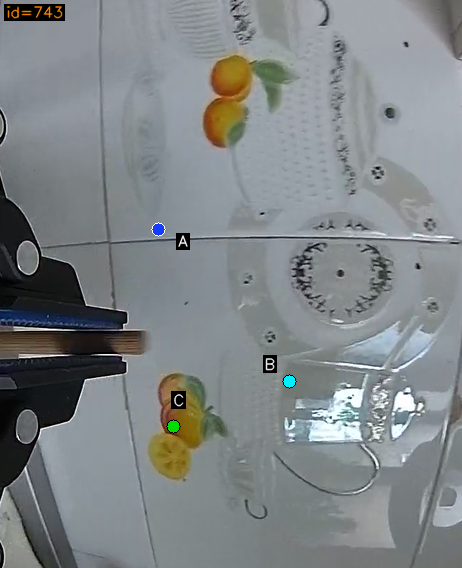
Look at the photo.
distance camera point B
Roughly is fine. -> 30 centimeters
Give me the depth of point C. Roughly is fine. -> 33 centimeters
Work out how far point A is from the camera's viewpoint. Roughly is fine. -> 30 centimeters
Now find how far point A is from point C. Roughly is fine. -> 16 centimeters
